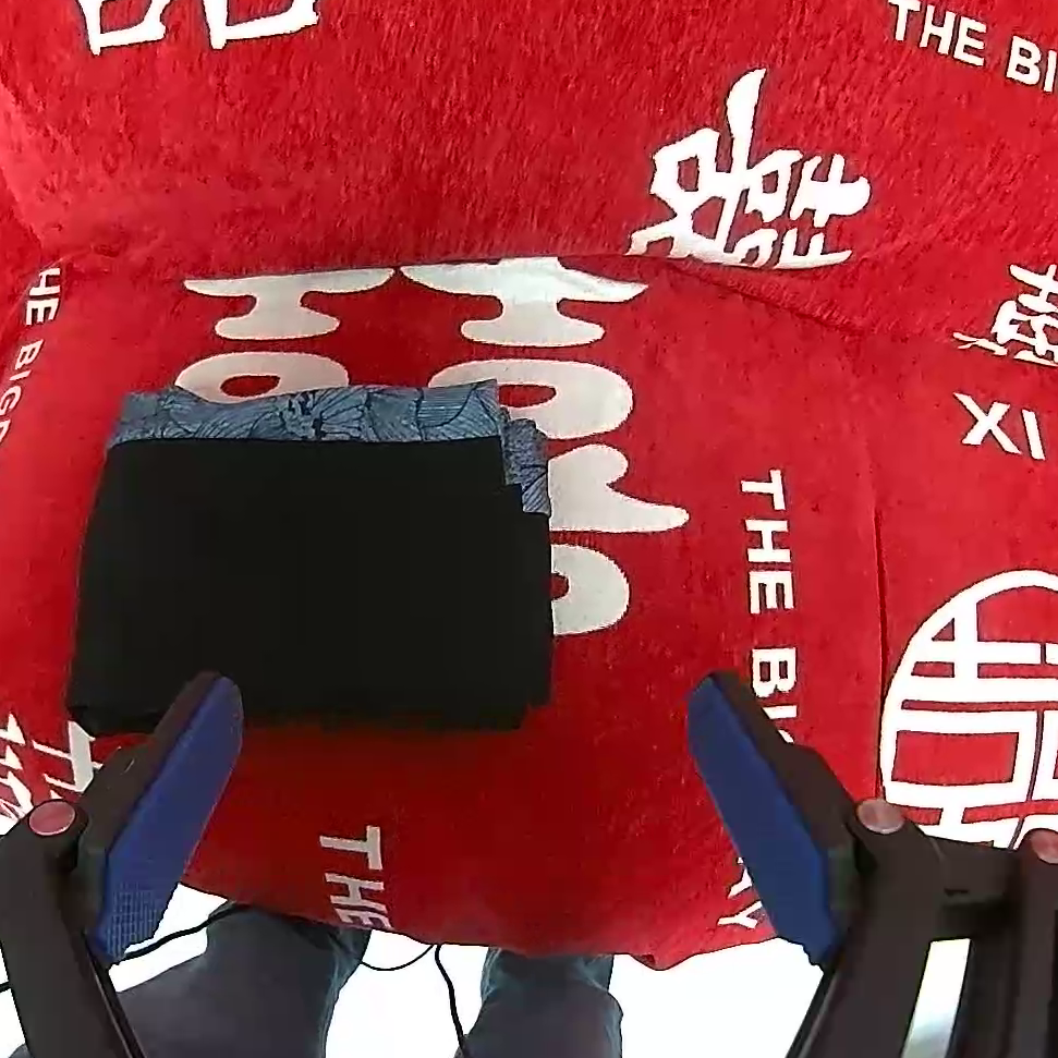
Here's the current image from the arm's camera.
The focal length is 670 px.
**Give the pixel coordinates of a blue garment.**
<317, 420>

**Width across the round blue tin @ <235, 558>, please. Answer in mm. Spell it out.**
not in frame

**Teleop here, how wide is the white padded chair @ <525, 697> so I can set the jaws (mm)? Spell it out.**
not in the image

